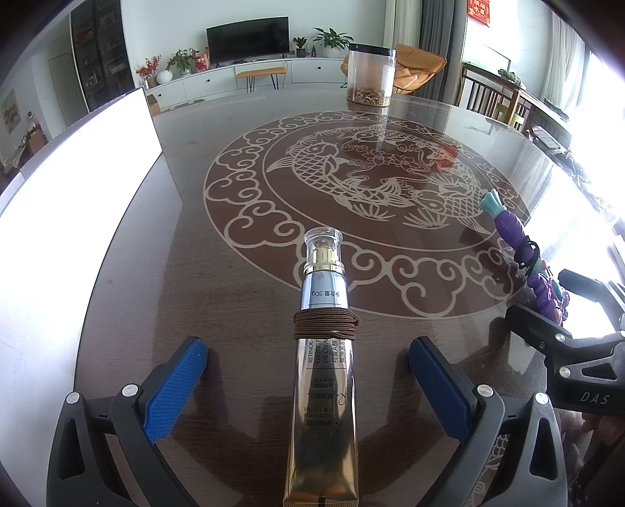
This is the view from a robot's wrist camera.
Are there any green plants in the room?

Yes, there are green plants at the back of the room.

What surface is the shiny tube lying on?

It is lying on a glossy brown table with a decorative fish pattern.

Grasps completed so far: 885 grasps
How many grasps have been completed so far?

So far, 885 grasps have been completed.

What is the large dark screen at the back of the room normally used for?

It is normally used for watching shows and other videos.

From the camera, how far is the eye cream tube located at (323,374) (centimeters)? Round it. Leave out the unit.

9

